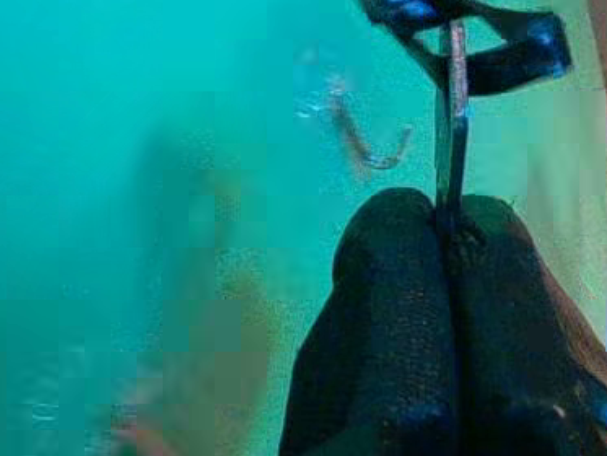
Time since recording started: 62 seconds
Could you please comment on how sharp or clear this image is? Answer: The image is blurry and blocky, with heavy compression and little fine detail.
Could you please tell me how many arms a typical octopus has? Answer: A typical octopus has eight arms.
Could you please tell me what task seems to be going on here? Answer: The gripper seems to be holding or handling a thin, upright object, though the exact task isn't clear.
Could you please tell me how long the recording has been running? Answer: The recording has been running for 62 seconds.
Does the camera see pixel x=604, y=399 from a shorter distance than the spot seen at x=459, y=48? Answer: Yes.
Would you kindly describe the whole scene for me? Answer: Dark gripper fingers reach in from the lower right, with a thin, flat object standing upright at their tips and a dark, angular shape at its top. Behind them is a blurry turquoise and greenish background. A small curved, hook-like shape can be seen to the left of the fingertips.
